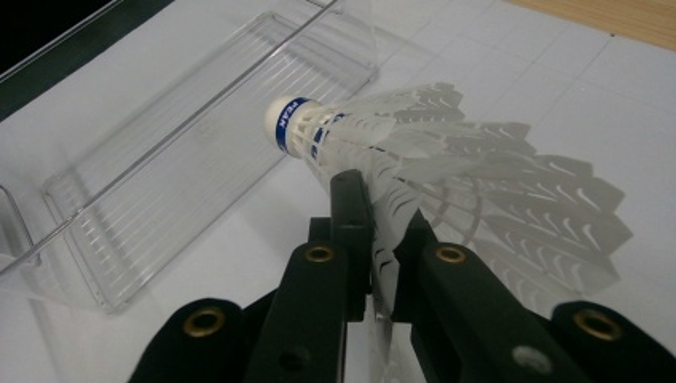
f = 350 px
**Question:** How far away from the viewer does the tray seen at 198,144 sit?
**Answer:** Close to 270 millimeters.

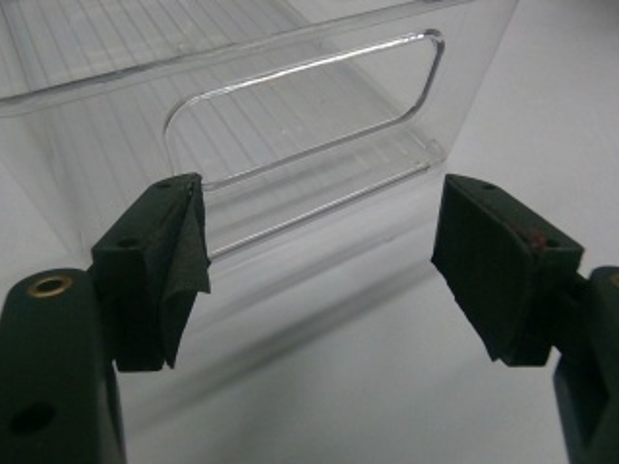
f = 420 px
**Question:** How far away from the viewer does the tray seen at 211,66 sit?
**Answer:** Close to 90 millimeters.

